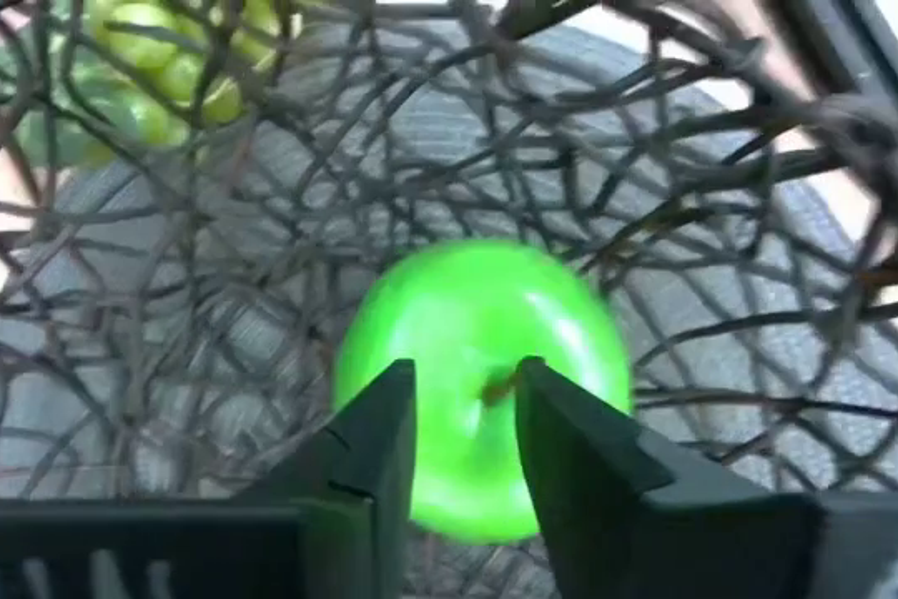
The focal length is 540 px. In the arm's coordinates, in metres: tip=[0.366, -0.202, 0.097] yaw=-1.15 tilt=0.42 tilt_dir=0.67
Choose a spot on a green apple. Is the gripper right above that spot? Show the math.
Green apple: at (564, 333)
Where the gripper would land: (480, 376)
Offset right in the picture ≈ 0.020 m
Offset up in the picture ≈ 0.011 m
Picture right, in the arm's axes = (cos(yaw), sin(yaw)) = (cos(-1.15), sin(-1.15)) = (0.408, -0.913)
Picture up, in the arm's axes = (-sin(yaw), cos(yaw)) = (0.913, 0.408)
Move = offset right × picture right + offset up × picture up = 0.020 × (0.408, -0.913) + 0.011 × (0.913, 0.408) = (0.018, -0.014) m
New position = tip + move = (0.366, -0.202) + (0.018, -0.014) = (0.384, -0.216) m
Length of the move = √(0.018² + (-0.014)²) = 0.023 m
Lined up (within 0.02 m)? 0.023 ≥ 0.02, so no
